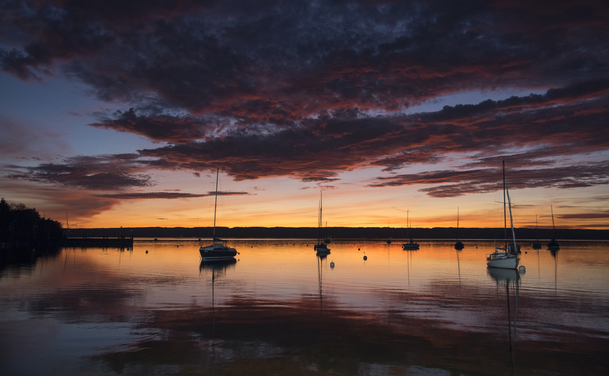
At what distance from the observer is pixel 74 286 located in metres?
34.3

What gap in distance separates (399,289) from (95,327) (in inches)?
1022

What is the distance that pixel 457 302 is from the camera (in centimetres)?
2838

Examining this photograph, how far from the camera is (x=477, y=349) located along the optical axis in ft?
52.1

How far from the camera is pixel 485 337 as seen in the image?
17.9m

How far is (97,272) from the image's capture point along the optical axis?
48.4m

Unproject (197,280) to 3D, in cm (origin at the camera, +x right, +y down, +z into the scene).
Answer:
(-1225, 1055, 4194)

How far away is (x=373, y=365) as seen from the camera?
13.8 metres

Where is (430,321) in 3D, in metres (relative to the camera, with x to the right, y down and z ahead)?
(7.28, 7.74, 21.20)

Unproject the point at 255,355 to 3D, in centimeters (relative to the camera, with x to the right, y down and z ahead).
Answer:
(-201, 685, 1498)

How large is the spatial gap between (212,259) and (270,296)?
142 ft

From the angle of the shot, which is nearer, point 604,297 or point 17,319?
point 17,319

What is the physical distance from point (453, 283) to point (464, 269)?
67.2 feet

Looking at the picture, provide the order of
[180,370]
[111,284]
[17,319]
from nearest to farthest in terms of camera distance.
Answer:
[180,370]
[17,319]
[111,284]

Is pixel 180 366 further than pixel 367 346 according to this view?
No

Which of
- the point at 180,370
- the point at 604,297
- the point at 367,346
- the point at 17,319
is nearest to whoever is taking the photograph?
the point at 180,370

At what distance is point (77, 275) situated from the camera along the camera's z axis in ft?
144

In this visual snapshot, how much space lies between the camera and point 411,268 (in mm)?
59156

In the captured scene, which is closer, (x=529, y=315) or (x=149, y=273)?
(x=529, y=315)

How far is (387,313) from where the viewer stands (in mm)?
23469

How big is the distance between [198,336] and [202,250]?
180 feet

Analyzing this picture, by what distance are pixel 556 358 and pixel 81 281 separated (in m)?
41.6

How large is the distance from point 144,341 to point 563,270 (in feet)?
198
